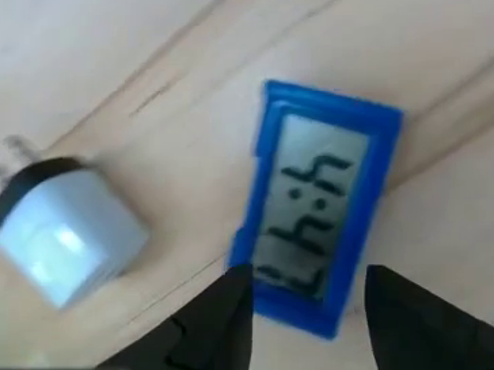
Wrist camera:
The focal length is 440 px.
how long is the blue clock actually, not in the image around 6.0 cm
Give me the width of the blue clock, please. Looks like 3.1 cm.
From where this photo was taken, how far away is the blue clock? It's 10.8 cm away.
